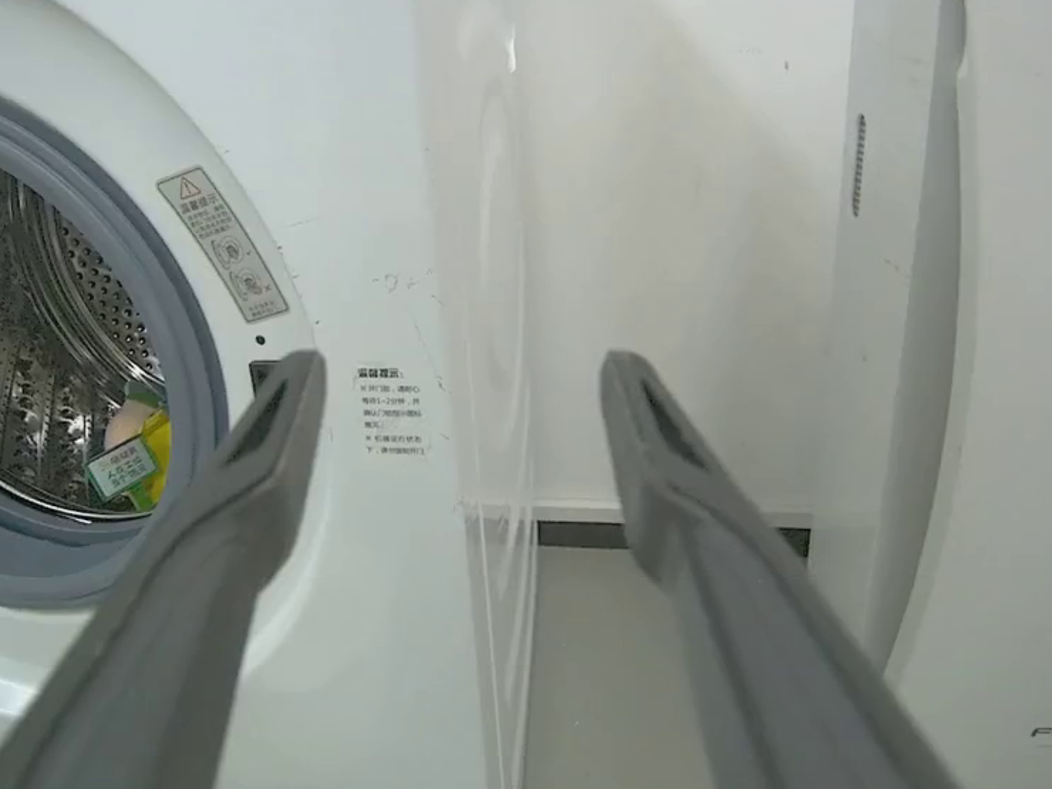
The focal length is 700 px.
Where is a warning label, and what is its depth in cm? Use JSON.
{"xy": [191, 194], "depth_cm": 34.3}
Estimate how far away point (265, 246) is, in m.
0.34
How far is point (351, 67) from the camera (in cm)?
29.1
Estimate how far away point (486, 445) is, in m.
0.45
